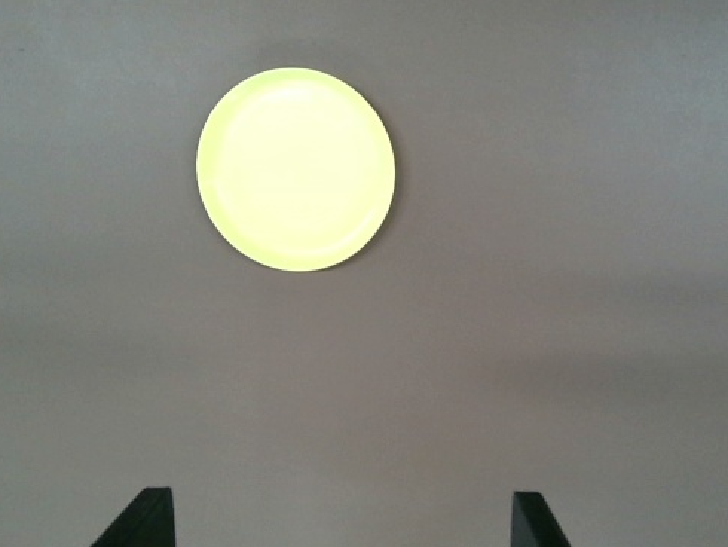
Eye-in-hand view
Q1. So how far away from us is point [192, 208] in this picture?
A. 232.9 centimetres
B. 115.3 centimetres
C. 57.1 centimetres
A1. C. 57.1 centimetres

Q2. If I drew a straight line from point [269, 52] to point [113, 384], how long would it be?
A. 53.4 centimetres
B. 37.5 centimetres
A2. B. 37.5 centimetres

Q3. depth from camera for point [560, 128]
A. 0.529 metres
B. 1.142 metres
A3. A. 0.529 metres

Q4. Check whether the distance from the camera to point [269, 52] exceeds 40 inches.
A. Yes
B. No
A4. B. No

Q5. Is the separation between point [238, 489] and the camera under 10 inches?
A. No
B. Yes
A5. A. No

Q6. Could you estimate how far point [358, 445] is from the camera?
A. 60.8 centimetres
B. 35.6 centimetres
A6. A. 60.8 centimetres

